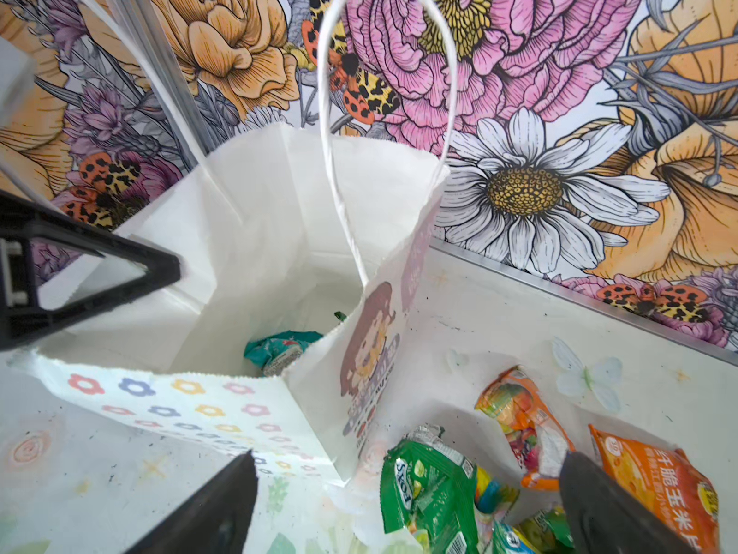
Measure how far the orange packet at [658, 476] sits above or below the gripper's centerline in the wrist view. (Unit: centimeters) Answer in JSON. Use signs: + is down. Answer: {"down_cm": 23.7}
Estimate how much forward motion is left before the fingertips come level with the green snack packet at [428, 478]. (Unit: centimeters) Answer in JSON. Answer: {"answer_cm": 13.3}
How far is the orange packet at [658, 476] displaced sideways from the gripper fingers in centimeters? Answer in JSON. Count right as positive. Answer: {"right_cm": 28.2}
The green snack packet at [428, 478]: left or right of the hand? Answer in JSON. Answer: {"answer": "right"}
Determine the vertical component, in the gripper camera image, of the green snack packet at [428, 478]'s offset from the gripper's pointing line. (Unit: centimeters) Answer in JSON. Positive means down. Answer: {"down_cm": 20.0}
